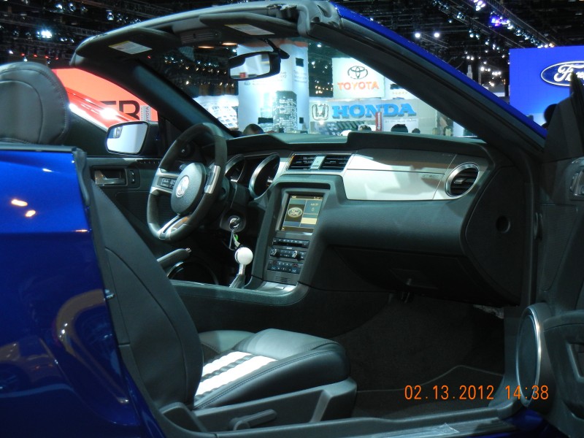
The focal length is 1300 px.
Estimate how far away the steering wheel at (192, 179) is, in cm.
382.1
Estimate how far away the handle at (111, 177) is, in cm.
406.1
